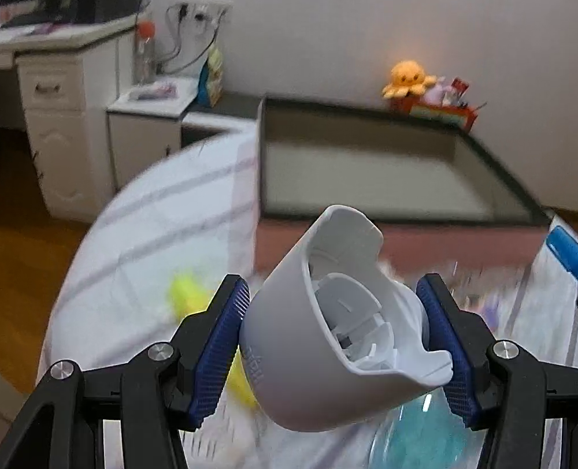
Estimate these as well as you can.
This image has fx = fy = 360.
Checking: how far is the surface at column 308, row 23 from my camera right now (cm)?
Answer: Estimated at 124.4 cm.
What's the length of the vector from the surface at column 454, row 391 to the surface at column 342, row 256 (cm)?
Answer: ~4.8 cm
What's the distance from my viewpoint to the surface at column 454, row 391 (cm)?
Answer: It's roughly 7.4 cm from the lens.
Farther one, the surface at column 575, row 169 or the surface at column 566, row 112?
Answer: It would be the surface at column 575, row 169.
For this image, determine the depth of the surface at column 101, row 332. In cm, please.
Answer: Looks like 20.6 cm.
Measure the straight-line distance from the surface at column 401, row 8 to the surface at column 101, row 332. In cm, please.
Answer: Roughly 147.8 cm in a straight line.
